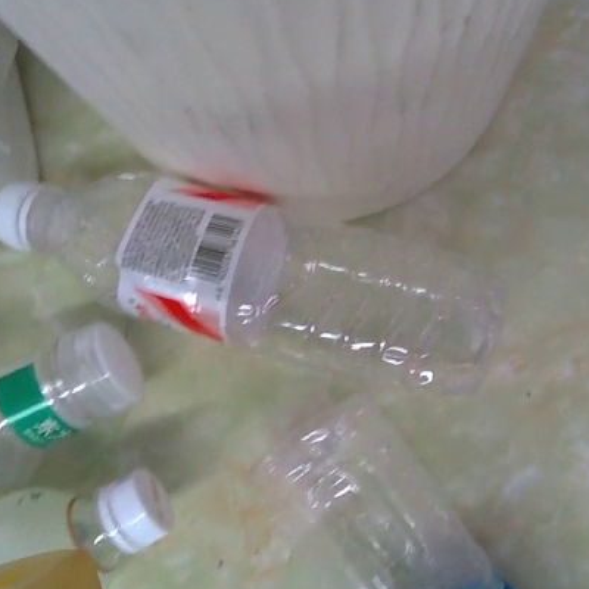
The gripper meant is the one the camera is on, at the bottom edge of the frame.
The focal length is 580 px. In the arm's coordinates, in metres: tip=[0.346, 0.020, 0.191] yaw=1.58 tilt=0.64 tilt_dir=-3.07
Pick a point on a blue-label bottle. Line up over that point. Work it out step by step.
Blue-label bottle: pixel (404, 560)
Where the gripper would land: (399, 501)
Gap right in the image ≈ 0.001 m
Gap up in the image ≈ -0.024 m
Image right, in the arm's axes = (cos(yaw), sin(yaw)) = (cos(1.58), sin(1.58)) = (-0.009, 1.000)
Image up, in the arm's axes = (-sin(yaw), cos(yaw)) = (-1.000, -0.009)
Move = gap right × image right + gap up × image up = 0.001 × (-0.009, 1.000) + (-0.024) × (-1.000, -0.009) = (0.024, 0.001) m
Goal = tip + move = (0.346, 0.020) + (0.024, 0.001) = (0.370, 0.021) m
Distance to move = √(0.024² + 0.001²) = 0.024 m
Lined up already (within 0.02 m)? 0.024 ≥ 0.02, so no
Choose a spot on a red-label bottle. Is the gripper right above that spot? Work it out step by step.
Red-label bottle: pixel (199, 267)
Where the gripper would land: (399, 501)
Gap right in the image ≈ -0.075 m
Gap up in the image ≈ 0.094 m
Image right, in the arm's axes = (cos(yaw), sin(yaw)) = (cos(1.58), sin(1.58)) = (-0.009, 1.000)
Image up, in the arm's axes = (-sin(yaw), cos(yaw)) = (-1.000, -0.009)
Move = gap right × image right + gap up × image up = -0.075 × (-0.009, 1.000) + 0.094 × (-1.000, -0.009) = (-0.093, -0.076) m
Goal = tip + move = (0.346, 0.020) + (-0.093, -0.076) = (0.253, -0.056) m
Distance to move = √((-0.093)² + (-0.076)²) = 0.120 m
Lined up (within 0.02 m)? 0.120 ≥ 0.02, so no
